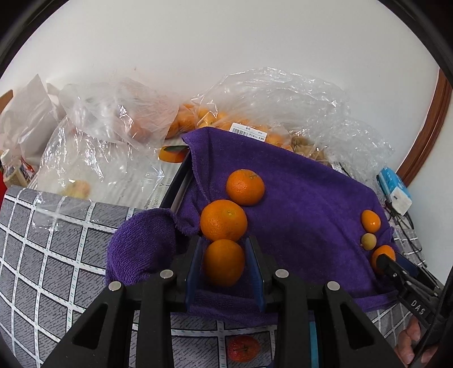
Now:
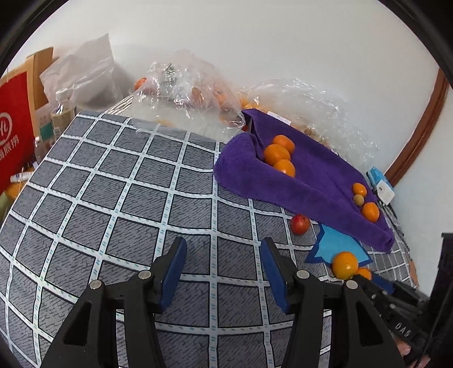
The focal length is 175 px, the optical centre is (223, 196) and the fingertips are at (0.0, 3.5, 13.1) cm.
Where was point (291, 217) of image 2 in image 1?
[234, 334]
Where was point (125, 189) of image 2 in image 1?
[37, 299]
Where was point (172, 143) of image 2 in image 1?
[72, 228]
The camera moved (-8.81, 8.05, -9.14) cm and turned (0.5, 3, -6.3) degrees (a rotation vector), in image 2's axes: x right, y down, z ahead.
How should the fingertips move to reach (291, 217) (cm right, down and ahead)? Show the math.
Match in image 1: (234, 334)
Lens distortion: too large to triangulate
Depth by eye ≈ 19.5 cm
Right of the camera ≈ 8.0 cm
Down from the camera ≈ 2.4 cm
From the fingertips = (right, down, depth) - fingertips = (8.0, 2.4, 19.5) - (0.0, 3.5, 13.1) = (8.0, -1.1, 6.4) cm
Would closing now pinch that exact spot? no
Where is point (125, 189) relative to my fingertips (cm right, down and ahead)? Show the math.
Match in image 1: (37, 299)
Lens distortion: too large to triangulate
Depth by eye ≈ 14.2 cm
Right of the camera ≈ -9.0 cm
Down from the camera ≈ -0.7 cm
From the fingertips = (right, down, depth) - fingertips = (-9.0, -0.7, 14.2) - (0.0, 3.5, 13.1) = (-9.0, -4.2, 1.1) cm
Would closing now pinch that exact spot? no
